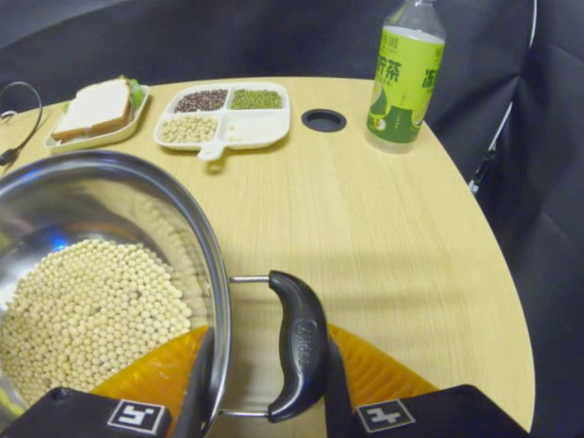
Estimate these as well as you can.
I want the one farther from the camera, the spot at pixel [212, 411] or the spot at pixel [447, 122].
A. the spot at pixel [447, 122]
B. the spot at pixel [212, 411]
A. the spot at pixel [447, 122]

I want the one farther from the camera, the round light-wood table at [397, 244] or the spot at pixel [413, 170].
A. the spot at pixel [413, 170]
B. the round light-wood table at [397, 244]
A. the spot at pixel [413, 170]

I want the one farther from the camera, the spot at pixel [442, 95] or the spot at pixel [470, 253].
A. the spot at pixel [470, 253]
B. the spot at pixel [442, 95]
B. the spot at pixel [442, 95]

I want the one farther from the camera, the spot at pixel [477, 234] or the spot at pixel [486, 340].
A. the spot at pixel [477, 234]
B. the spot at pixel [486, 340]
A. the spot at pixel [477, 234]

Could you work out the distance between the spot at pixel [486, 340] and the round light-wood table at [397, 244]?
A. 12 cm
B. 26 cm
A. 12 cm

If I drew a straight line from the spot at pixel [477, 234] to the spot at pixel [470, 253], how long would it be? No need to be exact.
3 cm

